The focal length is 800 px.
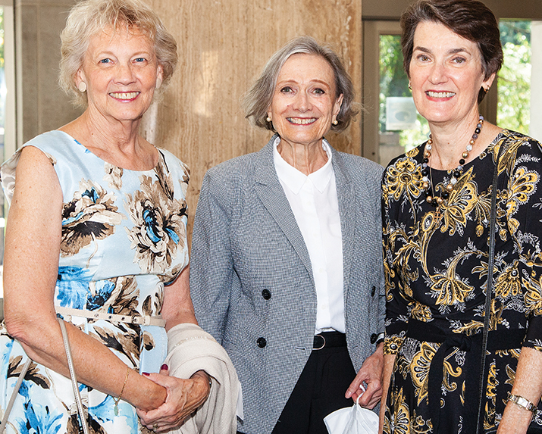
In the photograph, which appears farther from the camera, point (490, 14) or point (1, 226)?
point (1, 226)

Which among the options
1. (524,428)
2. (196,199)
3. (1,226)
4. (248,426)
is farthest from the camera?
(1,226)

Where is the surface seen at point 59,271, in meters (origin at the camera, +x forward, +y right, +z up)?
(1.91, -0.51, -0.13)

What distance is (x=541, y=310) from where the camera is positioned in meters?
1.85

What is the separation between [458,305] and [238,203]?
79 cm

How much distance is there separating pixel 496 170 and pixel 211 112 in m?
1.95

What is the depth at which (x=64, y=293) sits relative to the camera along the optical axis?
1.92 metres

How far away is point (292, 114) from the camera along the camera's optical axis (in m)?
2.50

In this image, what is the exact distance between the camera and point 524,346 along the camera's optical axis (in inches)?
73.7

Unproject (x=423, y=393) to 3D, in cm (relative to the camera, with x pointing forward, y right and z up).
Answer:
(205, 39, -46)

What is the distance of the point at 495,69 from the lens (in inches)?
83.6

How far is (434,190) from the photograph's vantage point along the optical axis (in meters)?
2.09

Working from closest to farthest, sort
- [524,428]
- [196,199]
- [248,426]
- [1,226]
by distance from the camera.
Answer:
1. [524,428]
2. [248,426]
3. [196,199]
4. [1,226]

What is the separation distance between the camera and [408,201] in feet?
7.07

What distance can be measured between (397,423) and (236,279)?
2.20ft

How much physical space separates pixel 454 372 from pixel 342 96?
1.06 m

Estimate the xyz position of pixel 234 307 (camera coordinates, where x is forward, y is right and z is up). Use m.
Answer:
(2.46, -0.11, -0.28)

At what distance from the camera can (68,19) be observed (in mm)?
2166

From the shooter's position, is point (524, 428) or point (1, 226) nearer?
point (524, 428)

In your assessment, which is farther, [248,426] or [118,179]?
[248,426]

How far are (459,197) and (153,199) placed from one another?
79 cm

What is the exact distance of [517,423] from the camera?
1832 millimetres

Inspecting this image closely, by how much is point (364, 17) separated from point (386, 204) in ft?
20.9
